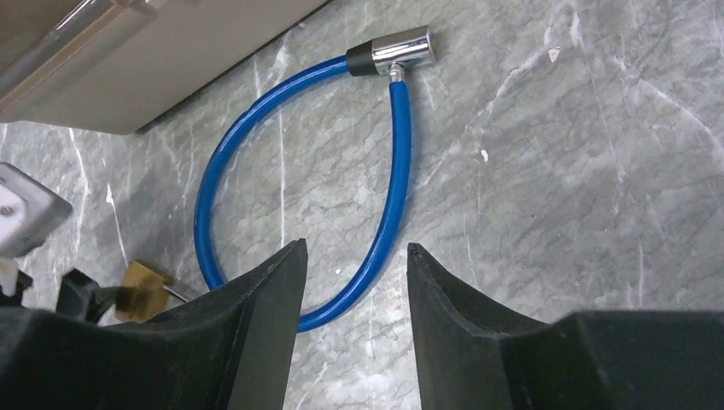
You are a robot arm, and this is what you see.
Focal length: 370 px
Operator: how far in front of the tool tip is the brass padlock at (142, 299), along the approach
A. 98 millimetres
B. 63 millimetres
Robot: B. 63 millimetres
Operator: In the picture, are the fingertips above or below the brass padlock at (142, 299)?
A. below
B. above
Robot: B. above
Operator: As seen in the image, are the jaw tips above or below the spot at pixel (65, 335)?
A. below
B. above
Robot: B. above
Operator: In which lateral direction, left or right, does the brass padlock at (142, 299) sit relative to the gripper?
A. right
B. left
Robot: B. left
